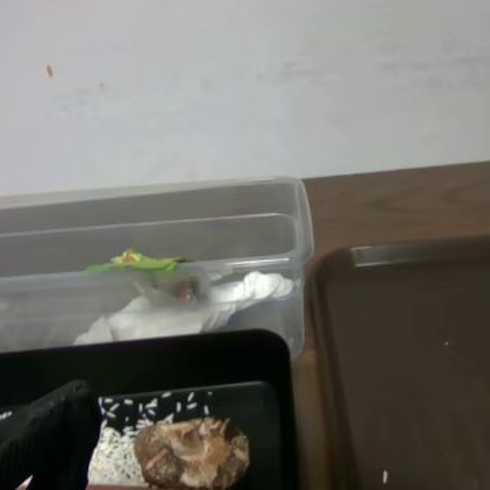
Q: How far is the brown serving tray at (452,317) laterally from where the fingertips are?
A: 116 millimeters right B: 116 millimeters left
A: A
Q: How much distance separates the camera from the brown serving tray at (452,317)?
A: 213 millimeters B: 358 millimeters
A: B
Q: how far is the black tray at (229,368) away from the gripper tips
A: 115 millimeters B: 222 millimeters
A: B
